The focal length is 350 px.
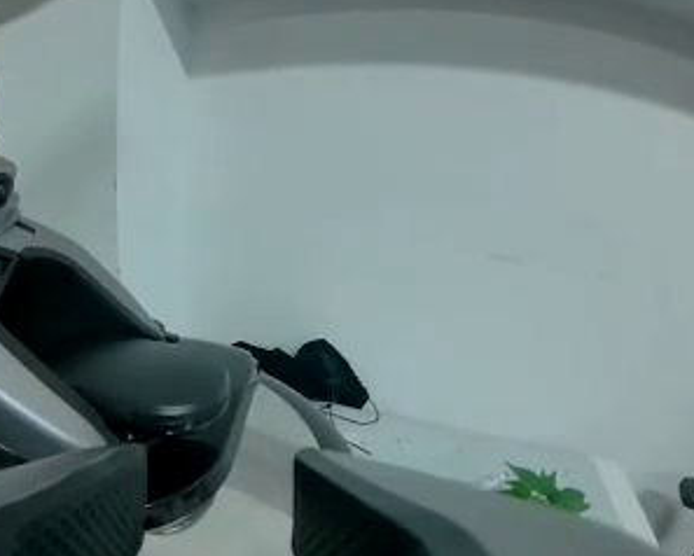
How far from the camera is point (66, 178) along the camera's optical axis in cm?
45.3

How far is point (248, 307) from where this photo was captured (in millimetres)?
659

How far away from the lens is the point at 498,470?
50.2 cm

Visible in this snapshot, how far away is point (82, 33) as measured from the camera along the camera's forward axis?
1.280 ft

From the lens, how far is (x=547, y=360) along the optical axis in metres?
0.606

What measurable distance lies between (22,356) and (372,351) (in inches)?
23.08

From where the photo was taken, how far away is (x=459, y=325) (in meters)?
0.613

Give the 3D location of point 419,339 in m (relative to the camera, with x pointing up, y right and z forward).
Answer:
(-0.105, 0.126, 0.628)

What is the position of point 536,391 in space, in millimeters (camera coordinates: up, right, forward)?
(-193, 341, 619)

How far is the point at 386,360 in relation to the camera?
0.643 m

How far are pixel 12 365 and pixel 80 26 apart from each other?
2.022 feet

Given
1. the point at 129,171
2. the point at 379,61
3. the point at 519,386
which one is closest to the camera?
the point at 129,171

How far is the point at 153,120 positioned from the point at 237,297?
1.192ft

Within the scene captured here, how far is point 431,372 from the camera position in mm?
636

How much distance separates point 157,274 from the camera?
1.880ft

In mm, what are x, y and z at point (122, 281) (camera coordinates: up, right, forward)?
(-6, -353, 485)

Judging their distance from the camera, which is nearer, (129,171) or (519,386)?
(129,171)

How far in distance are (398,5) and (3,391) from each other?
26.70 inches

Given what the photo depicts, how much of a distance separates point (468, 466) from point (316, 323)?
1.115ft

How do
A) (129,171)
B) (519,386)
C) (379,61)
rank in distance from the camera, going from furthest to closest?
(519,386) → (379,61) → (129,171)

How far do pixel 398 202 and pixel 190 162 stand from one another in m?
0.390

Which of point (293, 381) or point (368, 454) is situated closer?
point (368, 454)

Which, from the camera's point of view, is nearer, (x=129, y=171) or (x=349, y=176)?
(x=129, y=171)
